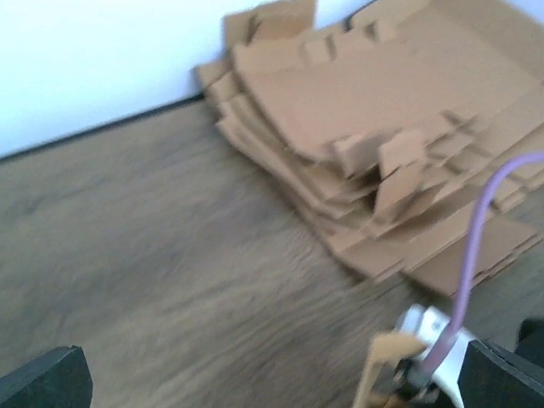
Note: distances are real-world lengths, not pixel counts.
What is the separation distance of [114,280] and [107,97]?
0.290 meters

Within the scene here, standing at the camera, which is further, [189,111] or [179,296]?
[189,111]

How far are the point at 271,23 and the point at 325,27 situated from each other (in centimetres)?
13.7

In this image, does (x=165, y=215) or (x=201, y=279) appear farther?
(x=165, y=215)

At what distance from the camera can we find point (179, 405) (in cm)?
38.5

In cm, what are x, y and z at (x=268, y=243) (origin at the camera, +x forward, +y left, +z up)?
(50.6, 0.5, -4.9)

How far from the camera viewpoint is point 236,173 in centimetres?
56.9

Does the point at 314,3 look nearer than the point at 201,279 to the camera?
No

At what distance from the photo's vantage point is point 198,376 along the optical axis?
15.87 inches

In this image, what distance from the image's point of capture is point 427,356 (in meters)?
0.261

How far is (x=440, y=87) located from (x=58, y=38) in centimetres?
56.2

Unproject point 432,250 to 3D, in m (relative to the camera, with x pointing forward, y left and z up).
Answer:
(0.509, -0.202, -0.059)

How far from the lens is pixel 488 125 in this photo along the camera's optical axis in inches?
24.94

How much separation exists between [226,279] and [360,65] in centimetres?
43.3

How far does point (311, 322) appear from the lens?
44.9 cm

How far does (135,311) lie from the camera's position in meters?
0.437

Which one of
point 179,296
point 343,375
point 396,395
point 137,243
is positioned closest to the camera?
point 396,395

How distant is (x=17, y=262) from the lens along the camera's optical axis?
0.458m

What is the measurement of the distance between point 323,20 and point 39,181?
535mm

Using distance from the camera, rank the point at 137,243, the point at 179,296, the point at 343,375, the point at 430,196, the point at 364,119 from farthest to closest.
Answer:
the point at 364,119
the point at 430,196
the point at 137,243
the point at 179,296
the point at 343,375

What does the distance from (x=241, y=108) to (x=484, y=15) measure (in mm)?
475

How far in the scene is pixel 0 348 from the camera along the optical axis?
1.313 feet

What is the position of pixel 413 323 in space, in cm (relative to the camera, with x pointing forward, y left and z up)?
(29.5, -10.4, -8.8)
